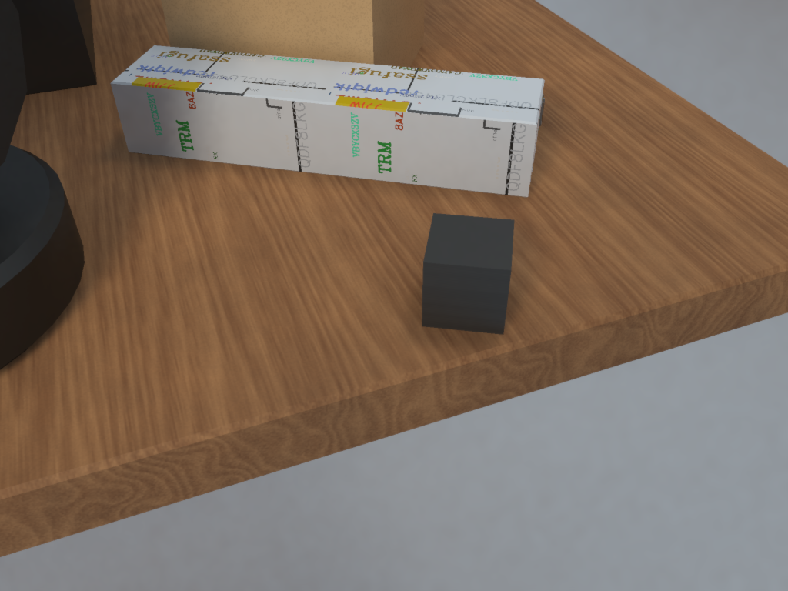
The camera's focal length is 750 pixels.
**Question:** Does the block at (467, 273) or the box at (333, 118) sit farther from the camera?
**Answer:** the box

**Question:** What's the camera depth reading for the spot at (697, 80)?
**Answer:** 2566 mm

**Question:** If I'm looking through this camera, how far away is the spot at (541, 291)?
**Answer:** 285 mm

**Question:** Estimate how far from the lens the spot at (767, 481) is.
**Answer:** 1331 mm

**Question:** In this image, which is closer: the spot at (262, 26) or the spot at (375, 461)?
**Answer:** the spot at (262, 26)

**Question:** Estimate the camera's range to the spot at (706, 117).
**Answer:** 390 mm

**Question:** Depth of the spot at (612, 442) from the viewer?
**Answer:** 1398 mm

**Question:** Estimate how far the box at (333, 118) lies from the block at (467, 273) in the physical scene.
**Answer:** 116 mm

